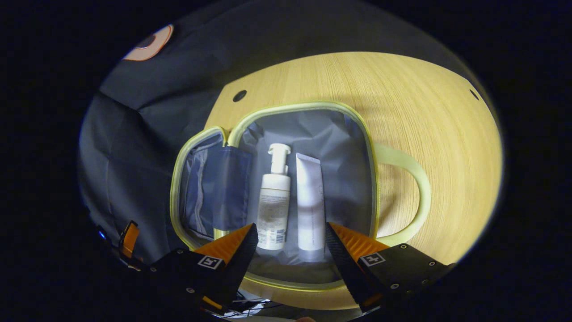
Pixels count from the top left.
The side of the image the white pump bottle must move toward to reach the small pale-green suitcase @ [370, 147] is the right.
For the white tube @ [309, 207] to end up where the white pump bottle @ [273, 201] is, the camera-frame move is 0.051 m left, 0.008 m up and 0.009 m forward.
Looking at the image, the small pale-green suitcase @ [370, 147] is positioned relative to the white pump bottle in this vertical direction: up.
